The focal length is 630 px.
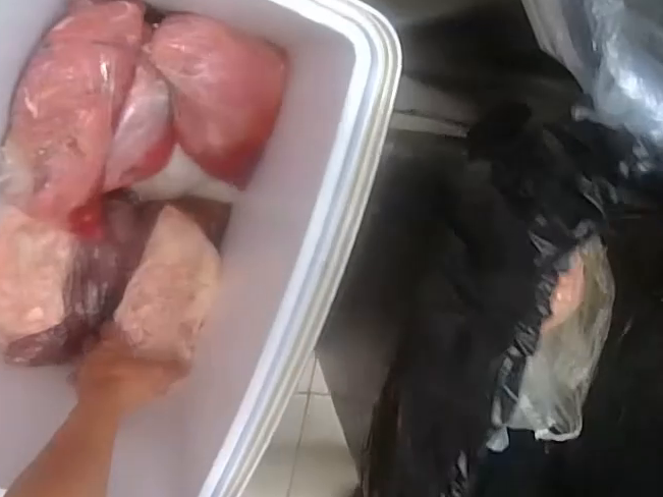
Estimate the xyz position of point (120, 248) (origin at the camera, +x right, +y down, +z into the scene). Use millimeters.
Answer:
(-233, -2, 668)

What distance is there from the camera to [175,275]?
0.625m

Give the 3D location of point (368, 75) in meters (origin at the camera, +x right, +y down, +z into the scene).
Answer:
(0.028, -0.118, 0.417)

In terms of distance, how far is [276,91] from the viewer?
57.2cm

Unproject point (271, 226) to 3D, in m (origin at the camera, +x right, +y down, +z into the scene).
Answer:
(-0.061, -0.022, 0.640)

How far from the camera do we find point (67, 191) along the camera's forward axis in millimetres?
519

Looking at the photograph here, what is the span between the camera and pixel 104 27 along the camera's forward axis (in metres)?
0.487

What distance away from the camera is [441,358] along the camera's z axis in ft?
1.241

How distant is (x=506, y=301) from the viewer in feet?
1.098

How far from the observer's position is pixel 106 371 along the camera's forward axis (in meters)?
0.526

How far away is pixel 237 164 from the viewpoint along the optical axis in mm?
605

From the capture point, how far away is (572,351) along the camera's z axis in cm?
62.8
